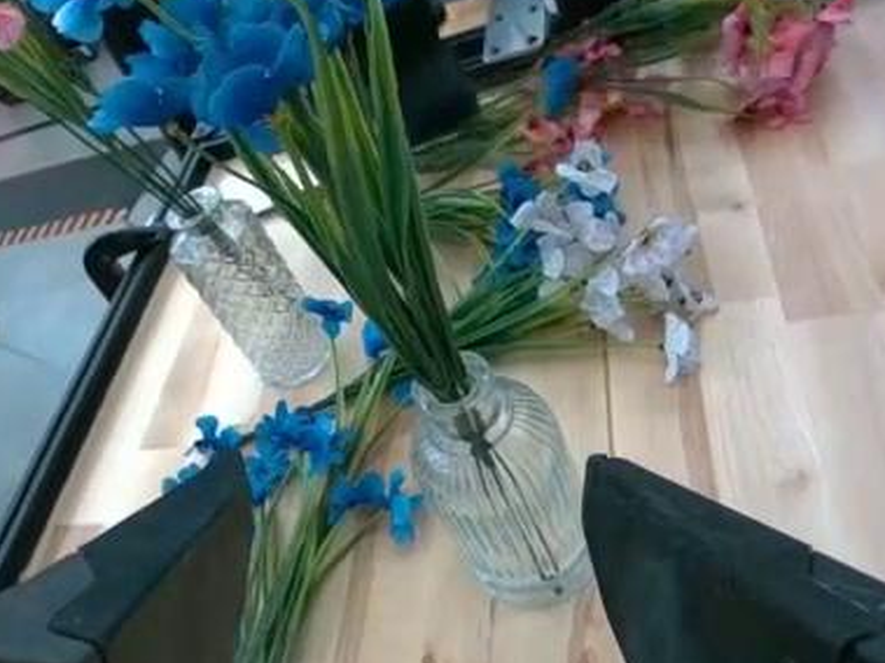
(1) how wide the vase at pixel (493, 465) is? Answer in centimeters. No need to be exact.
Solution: 6 centimetres.
